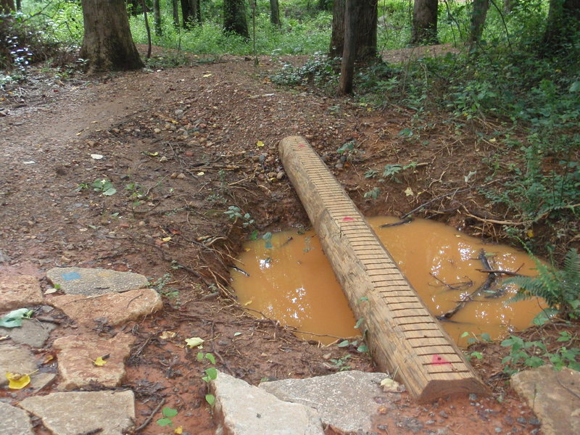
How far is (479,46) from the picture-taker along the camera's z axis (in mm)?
6668

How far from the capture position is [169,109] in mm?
6414

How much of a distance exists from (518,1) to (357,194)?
4436mm

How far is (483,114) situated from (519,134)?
1.53 ft

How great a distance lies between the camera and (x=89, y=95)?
22.9 feet

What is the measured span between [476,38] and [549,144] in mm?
2872

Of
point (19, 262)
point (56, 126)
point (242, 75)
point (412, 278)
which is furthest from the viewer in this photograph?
point (242, 75)

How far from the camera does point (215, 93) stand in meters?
6.67

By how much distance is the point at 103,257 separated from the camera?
3566 mm

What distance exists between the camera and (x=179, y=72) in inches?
307

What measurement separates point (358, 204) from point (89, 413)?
3621 millimetres

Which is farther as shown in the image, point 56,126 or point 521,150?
point 56,126

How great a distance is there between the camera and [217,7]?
16625 millimetres

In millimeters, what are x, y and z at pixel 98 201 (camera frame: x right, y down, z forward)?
(-1791, -152, 4383)

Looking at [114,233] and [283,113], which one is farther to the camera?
[283,113]

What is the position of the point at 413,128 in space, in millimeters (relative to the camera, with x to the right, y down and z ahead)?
(1511, -1085, 5734)

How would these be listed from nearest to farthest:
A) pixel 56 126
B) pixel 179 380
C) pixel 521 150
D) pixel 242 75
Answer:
pixel 179 380 < pixel 521 150 < pixel 56 126 < pixel 242 75

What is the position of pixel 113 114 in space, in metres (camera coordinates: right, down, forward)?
(-2.33, -1.35, 6.20)

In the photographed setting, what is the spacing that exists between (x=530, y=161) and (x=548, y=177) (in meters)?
0.22

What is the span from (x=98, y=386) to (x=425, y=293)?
2.58 m

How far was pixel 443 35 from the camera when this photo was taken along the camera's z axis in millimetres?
10977

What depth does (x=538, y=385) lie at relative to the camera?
2.35 m
